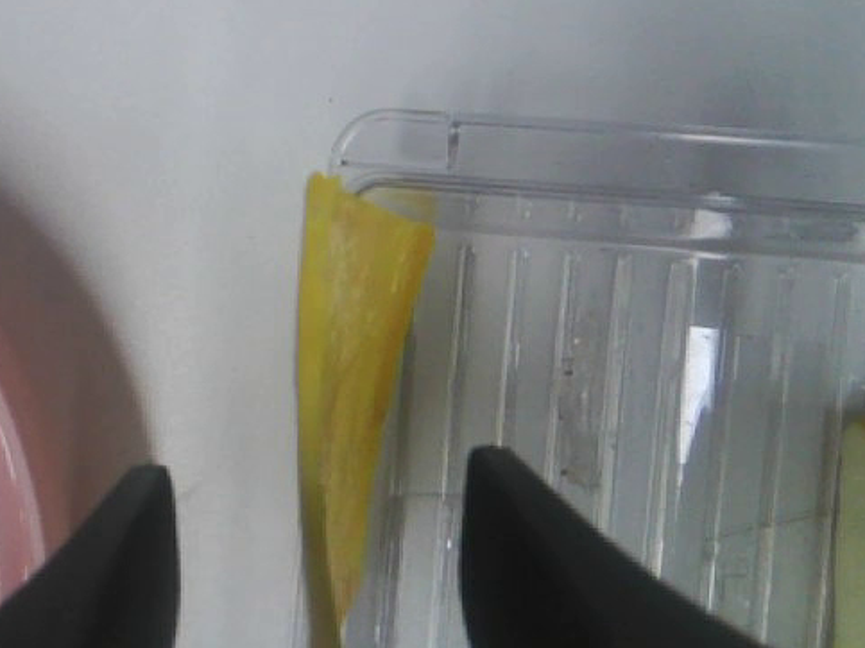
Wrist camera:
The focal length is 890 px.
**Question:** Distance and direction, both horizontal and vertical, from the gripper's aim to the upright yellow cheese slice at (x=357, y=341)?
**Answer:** The offset is 1.0 cm to the right and 1.0 cm up.

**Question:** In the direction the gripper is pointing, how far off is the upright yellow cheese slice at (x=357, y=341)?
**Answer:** It's 3.8 cm.

